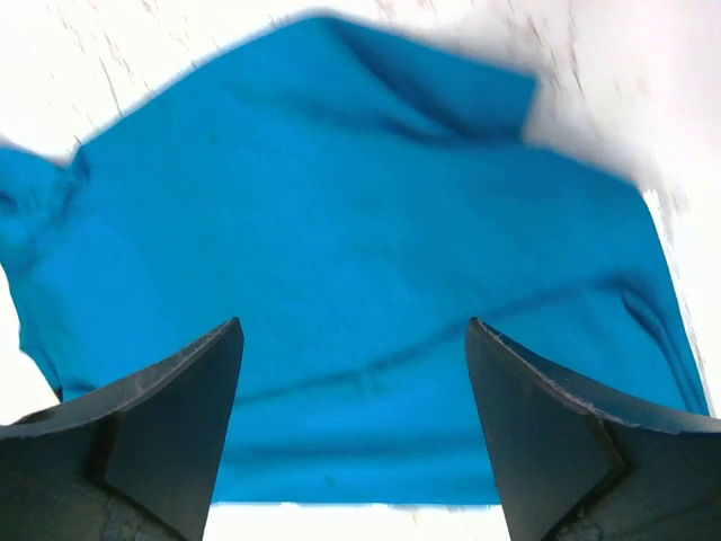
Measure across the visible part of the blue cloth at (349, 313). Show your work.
Actual size ≈ 33.4 cm
Opposite edges: (236, 49), (430, 503)
Apparent size = √((430 − 236)² + (503 − 49)²) = 494 px
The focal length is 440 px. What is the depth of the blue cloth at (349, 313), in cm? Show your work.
Depth = focal length × actual size / apparent size = 440 × 33.4 / 494 = 29.7 cm
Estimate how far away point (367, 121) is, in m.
0.253
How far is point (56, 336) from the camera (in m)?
0.485
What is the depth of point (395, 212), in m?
0.261
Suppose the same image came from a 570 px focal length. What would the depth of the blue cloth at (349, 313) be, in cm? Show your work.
Depth = focal length × actual size / apparent size = 570 × 33.4 / 494 = 38.5 cm
